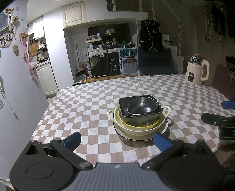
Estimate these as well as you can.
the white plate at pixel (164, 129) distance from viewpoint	13 inches
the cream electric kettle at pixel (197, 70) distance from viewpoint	24 inches
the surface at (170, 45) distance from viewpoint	76 inches
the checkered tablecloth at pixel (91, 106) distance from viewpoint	22 inches
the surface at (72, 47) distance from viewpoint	83 inches
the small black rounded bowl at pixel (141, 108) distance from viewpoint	15 inches
